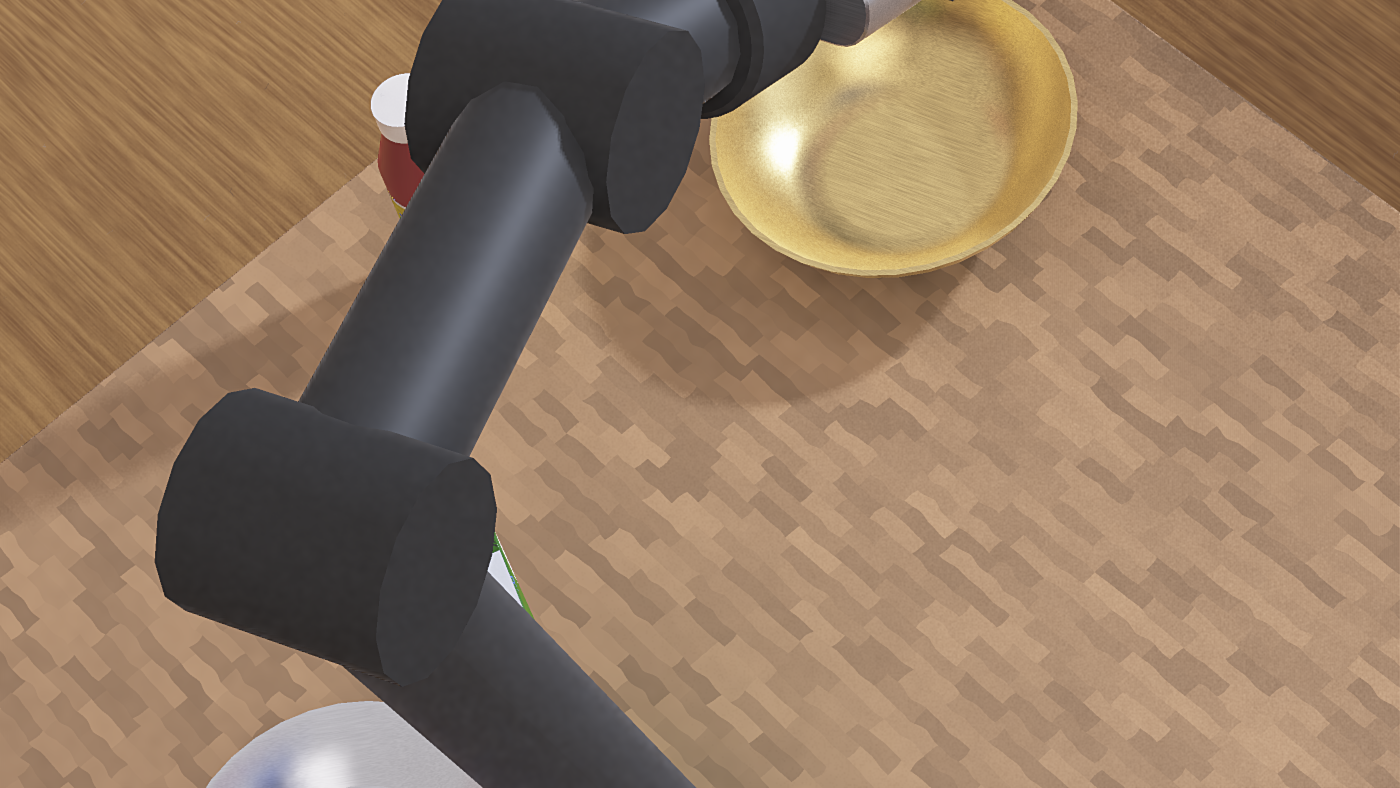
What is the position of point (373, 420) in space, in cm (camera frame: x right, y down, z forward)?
(-9.5, 0.8, 108.3)

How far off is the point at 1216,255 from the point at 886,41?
0.20 metres

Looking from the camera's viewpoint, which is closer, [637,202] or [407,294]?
[407,294]

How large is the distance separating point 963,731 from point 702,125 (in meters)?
0.36

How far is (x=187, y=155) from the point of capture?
2801 millimetres

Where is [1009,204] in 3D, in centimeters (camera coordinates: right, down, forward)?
(14.6, -8.9, 175.5)

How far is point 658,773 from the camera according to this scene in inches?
51.98

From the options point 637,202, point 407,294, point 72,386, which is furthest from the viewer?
point 72,386

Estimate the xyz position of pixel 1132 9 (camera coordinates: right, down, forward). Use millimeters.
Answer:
(315, -280, 2714)

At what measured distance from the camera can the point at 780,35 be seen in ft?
4.14

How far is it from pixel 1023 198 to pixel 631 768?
1.772 ft

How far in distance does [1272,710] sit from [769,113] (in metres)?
0.40

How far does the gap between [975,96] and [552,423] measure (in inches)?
10.28

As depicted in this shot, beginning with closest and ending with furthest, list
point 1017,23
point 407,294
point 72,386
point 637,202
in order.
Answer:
point 407,294 < point 637,202 < point 1017,23 < point 72,386

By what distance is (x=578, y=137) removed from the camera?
1.18m

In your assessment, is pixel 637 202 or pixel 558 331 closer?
pixel 637 202

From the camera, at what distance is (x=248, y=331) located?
181.3cm

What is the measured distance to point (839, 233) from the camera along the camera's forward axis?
5.824ft

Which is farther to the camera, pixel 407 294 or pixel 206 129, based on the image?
pixel 206 129

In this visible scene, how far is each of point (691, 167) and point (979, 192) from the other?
14.5 centimetres

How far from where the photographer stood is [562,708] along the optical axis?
1215 mm

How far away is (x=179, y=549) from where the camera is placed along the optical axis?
106.8cm

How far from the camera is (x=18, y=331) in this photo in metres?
2.74
